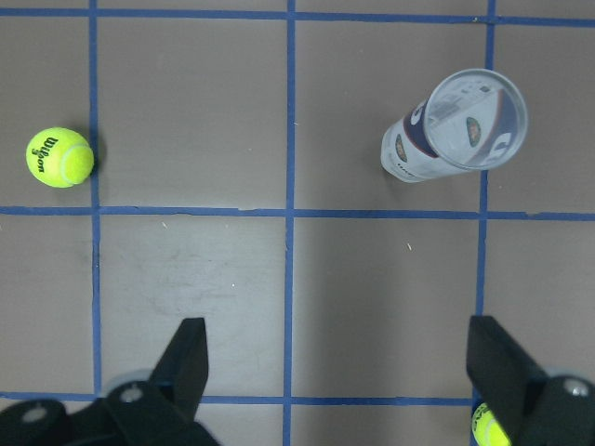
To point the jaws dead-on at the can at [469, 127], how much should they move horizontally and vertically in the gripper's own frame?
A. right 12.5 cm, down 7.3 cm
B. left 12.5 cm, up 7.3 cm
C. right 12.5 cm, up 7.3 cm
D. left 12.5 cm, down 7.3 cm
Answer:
C
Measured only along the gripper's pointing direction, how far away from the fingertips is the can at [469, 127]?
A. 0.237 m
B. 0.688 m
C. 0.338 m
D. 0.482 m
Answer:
A
